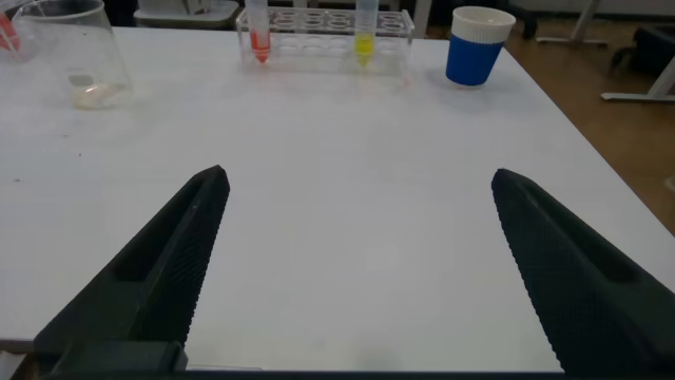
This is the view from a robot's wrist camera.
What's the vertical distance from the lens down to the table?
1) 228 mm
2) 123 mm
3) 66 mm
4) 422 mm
1) 228 mm
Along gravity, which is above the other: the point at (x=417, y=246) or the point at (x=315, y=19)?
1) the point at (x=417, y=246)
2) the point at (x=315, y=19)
2) the point at (x=315, y=19)
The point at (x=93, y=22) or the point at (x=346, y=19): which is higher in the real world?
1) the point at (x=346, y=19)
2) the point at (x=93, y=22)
2) the point at (x=93, y=22)
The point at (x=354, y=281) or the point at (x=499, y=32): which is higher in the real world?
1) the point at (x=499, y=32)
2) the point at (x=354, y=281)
1) the point at (x=499, y=32)
